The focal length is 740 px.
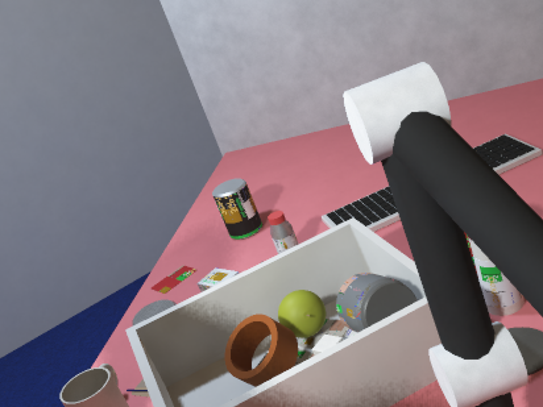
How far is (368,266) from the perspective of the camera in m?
1.191

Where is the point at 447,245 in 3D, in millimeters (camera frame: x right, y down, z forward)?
(164, 39, 680)

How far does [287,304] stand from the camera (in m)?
1.085

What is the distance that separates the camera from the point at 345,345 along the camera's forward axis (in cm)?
90.2

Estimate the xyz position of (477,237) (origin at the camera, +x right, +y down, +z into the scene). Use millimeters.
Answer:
(170, 28, 600)

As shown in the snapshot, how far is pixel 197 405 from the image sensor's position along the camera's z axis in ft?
3.586

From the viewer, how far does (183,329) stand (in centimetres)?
114.1

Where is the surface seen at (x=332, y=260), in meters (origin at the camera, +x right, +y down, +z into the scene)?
(0.099, 0.092, 1.194)

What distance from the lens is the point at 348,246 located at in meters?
1.196

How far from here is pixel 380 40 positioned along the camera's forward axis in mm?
1823

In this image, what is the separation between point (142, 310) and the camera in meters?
1.344

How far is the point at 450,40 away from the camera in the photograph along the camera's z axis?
178.5 centimetres
